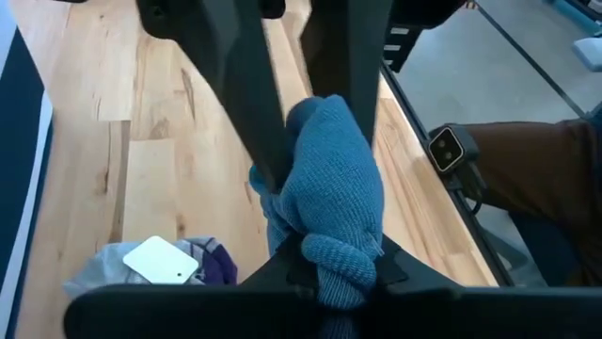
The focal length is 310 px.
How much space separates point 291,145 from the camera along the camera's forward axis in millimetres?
84

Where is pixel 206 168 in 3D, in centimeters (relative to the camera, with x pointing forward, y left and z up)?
(33.6, 10.7, 0.5)

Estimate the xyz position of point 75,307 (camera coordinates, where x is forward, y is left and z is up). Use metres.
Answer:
(0.034, 0.026, -0.015)

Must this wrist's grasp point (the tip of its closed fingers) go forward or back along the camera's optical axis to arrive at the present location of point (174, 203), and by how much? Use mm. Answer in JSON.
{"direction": "forward", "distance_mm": 195}

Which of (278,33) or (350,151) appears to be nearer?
(350,151)

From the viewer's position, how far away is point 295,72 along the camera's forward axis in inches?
18.59

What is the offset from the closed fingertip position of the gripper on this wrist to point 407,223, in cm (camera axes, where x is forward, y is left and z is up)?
(23.8, -10.9, -3.9)

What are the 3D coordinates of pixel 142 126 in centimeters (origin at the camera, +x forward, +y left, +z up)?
(34.9, 18.6, 5.3)

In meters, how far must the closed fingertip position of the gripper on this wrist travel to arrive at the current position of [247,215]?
0.22

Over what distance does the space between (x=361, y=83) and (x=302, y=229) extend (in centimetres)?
4.6

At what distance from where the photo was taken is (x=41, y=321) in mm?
230

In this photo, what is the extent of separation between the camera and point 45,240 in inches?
10.31

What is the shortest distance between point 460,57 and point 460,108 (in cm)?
54.5

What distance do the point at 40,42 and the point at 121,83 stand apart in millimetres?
124

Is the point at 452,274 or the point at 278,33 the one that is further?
the point at 278,33

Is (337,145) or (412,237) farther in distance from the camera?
(412,237)

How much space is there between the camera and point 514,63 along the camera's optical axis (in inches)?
83.46

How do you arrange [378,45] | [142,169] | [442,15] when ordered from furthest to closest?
[142,169] > [442,15] > [378,45]

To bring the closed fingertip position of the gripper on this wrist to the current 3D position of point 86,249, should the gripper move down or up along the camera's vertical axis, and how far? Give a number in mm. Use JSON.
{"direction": "down", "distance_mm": 48}

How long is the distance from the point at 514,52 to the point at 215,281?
9.008ft

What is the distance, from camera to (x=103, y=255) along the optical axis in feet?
0.80

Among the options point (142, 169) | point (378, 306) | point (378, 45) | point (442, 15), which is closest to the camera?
point (378, 306)

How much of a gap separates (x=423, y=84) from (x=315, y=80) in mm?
1838

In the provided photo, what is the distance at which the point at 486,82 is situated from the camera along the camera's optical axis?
1912mm

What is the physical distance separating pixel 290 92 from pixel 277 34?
0.488ft

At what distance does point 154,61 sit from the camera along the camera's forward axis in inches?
16.24

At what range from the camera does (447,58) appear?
6.474ft
